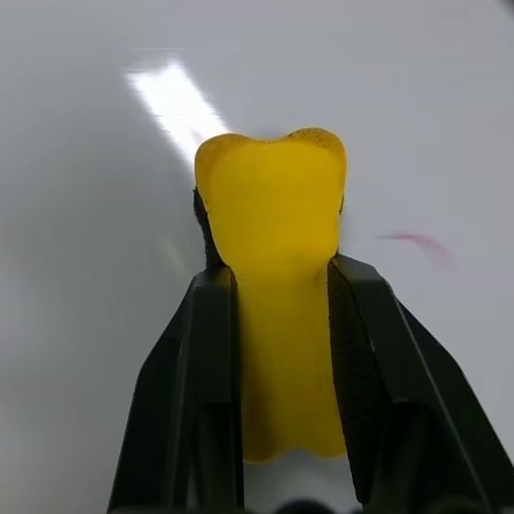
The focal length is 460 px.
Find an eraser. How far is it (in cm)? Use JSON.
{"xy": [273, 303], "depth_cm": 9.5}
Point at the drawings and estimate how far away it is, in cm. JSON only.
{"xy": [422, 244], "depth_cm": 11.8}
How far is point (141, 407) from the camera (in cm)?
6.4
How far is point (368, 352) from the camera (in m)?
0.07
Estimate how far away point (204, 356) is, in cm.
6.8
